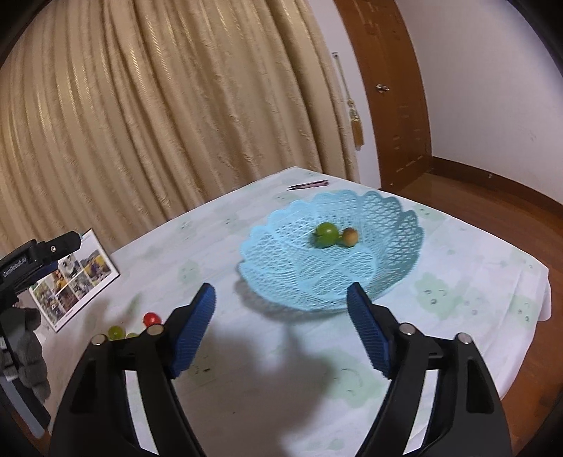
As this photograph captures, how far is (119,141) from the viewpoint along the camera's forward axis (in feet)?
2.181

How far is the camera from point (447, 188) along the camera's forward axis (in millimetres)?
1662

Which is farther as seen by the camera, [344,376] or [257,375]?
[257,375]

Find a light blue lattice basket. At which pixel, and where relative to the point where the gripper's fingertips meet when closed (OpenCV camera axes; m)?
(387,211), offset (0.145, -0.062, 0.135)

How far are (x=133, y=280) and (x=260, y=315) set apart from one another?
1.099 feet

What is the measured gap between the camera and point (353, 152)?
3.810ft

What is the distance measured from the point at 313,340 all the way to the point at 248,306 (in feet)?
0.321

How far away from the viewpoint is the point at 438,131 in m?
1.687

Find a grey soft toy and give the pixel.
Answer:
[25, 352]

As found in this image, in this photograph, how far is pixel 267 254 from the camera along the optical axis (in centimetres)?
28.9

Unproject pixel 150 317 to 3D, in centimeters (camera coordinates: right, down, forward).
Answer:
(-18.5, 12.6, 25.5)

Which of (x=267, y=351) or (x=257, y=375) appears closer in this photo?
(x=257, y=375)

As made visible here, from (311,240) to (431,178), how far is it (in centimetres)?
235.1

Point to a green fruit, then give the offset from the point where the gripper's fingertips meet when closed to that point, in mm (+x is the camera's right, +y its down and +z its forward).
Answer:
[326,231], offset (64, -35, 158)

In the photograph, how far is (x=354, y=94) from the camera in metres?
1.196

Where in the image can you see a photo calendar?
(77, 278)

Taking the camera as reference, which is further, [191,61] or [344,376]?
[191,61]

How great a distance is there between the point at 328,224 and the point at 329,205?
1.88 inches

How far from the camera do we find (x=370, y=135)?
4.540 ft

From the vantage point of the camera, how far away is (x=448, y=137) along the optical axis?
1.615m

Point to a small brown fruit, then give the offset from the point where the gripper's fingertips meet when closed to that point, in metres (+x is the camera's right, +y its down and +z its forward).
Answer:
(350, 236), offset (0.095, -0.028, 0.148)

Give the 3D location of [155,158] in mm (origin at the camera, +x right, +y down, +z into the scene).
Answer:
(-516, -303, 768)
